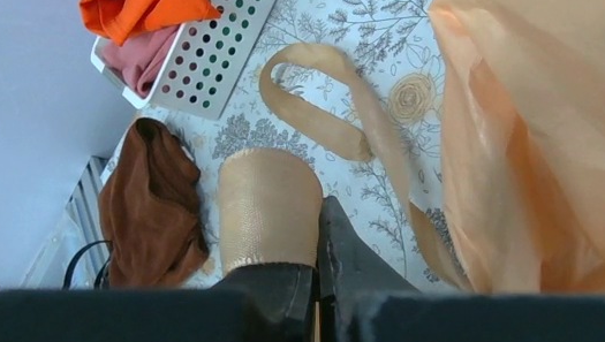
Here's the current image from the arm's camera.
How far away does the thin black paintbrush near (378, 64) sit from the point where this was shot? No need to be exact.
I can't see the thin black paintbrush here.
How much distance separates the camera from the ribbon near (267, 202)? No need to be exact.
4 in, roughly.
